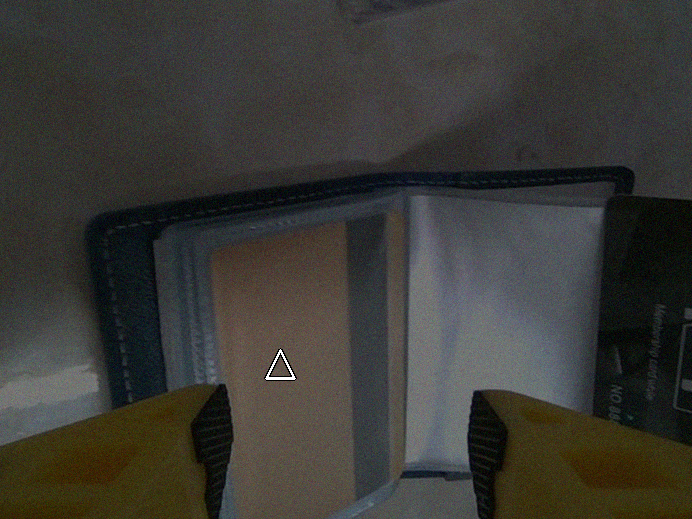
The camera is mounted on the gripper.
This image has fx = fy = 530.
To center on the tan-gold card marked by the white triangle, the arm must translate left.
